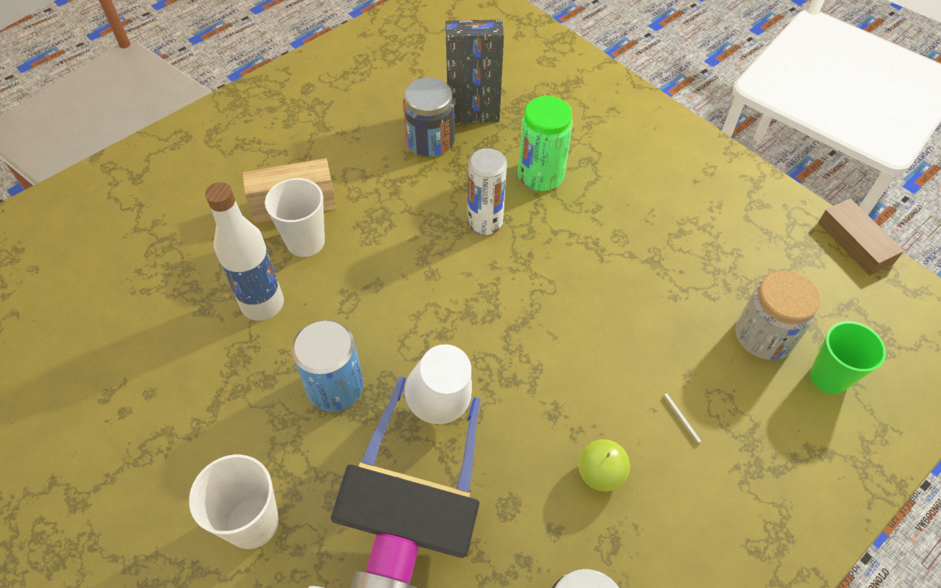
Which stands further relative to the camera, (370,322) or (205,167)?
(205,167)

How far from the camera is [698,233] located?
1153 millimetres

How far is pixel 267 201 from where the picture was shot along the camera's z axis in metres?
1.06

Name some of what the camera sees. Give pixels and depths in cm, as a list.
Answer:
- bottle [243,256]: 94.7 cm
- cup [850,350]: 100.1 cm

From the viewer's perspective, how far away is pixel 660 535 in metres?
0.90

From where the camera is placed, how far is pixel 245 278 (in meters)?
0.98

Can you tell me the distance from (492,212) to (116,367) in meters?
0.55

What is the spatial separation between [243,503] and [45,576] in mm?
226

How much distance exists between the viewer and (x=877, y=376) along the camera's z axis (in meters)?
1.02

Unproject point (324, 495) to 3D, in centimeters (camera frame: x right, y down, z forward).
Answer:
(-17.5, 24.1, 92.7)

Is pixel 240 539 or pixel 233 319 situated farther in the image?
pixel 233 319

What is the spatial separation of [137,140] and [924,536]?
1809mm

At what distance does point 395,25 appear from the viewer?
141.6 cm

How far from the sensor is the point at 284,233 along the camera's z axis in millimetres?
1071

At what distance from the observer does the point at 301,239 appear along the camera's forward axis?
1079 mm

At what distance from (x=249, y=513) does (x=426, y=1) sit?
0.99 metres

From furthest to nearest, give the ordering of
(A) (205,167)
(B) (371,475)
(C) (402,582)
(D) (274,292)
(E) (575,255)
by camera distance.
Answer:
(A) (205,167)
(E) (575,255)
(D) (274,292)
(B) (371,475)
(C) (402,582)

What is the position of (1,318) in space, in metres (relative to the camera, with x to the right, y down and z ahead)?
(-0.643, 0.034, 1.061)
